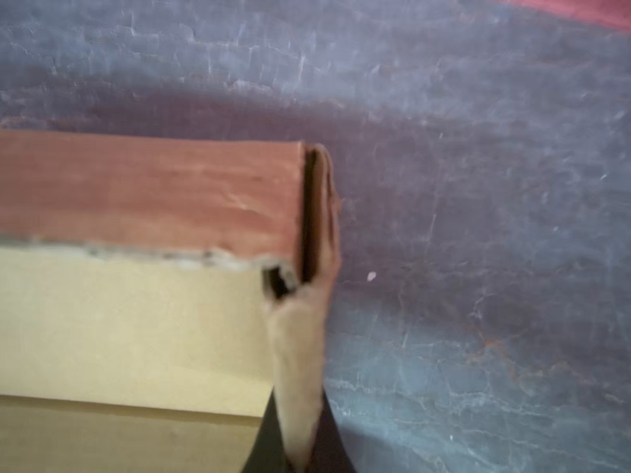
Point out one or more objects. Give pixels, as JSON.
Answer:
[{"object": "box", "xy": [83, 319]}]

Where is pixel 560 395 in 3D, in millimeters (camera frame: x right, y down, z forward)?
(169, 103, 203)

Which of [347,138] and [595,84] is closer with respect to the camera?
[347,138]

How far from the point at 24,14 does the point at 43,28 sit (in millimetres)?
30

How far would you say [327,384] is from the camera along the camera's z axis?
0.634 ft

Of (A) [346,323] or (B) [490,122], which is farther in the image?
(B) [490,122]

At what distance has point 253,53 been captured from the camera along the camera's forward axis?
0.24 metres

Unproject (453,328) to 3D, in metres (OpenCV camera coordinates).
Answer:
(0.100, 0.063, 0.207)

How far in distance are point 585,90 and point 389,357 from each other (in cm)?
28.0

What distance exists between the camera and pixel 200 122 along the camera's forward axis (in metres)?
0.23

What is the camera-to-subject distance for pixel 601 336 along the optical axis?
21.3 cm

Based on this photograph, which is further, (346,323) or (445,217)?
(445,217)

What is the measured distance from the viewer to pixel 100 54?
0.23 m

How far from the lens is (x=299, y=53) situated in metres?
0.25

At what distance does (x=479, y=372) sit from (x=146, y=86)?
352mm

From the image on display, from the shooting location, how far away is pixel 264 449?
62 mm

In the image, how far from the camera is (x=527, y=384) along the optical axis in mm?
203

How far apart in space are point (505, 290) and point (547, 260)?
0.04 metres
